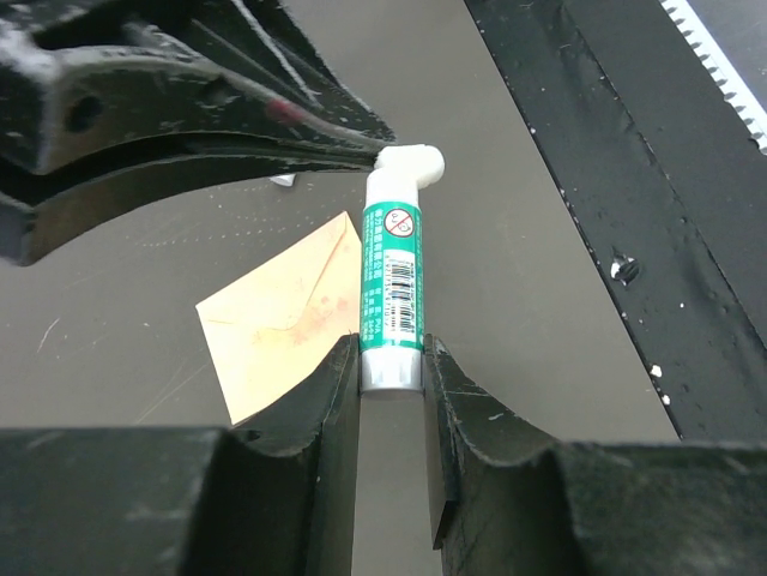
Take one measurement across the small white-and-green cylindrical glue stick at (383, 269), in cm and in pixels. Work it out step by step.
Real span ≈ 1.9 cm
Opposite edges: (361, 267), (422, 273)
Span in pixels = sqrt((422 - 361)^2 + (273 - 267)^2) = 61 px
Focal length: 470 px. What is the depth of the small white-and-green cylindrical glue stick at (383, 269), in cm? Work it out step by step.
Depth = focal length * real span / span in pixels = 470 * 1.9 / 61 = 14.6 cm
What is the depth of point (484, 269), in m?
0.335
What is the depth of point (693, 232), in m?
0.289
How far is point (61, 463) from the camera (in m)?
0.037
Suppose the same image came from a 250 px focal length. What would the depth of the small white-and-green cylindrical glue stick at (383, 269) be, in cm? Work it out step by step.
Depth = focal length * real span / span in pixels = 250 * 1.9 / 61 = 7.8 cm
